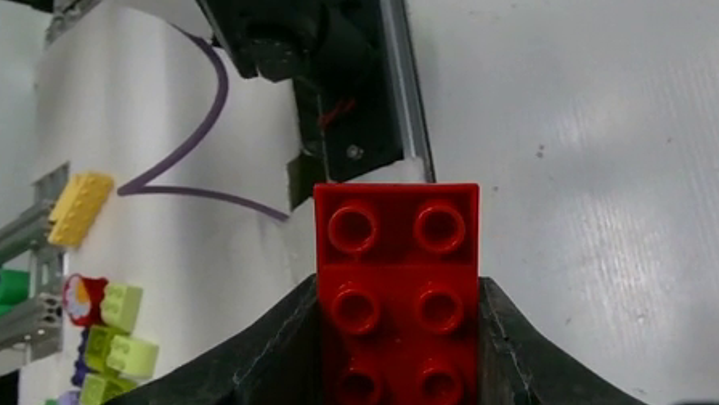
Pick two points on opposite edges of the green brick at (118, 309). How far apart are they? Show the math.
Real span ~ 4.4 cm
Opposite edges: (114, 327), (125, 284)
Span in pixels = sqrt((125 - 114)**2 + (327 - 284)**2) = 44 px
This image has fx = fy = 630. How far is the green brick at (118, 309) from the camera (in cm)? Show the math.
Distance from the camera = focal length * real span / span in pixels = 630 * 4.4 / 44 = 63.0 cm
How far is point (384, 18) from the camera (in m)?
0.526
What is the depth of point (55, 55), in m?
0.893
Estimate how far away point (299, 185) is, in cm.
55.7
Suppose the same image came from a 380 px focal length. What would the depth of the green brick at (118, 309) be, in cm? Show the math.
Distance from the camera = focal length * real span / span in pixels = 380 * 4.4 / 44 = 38.0 cm
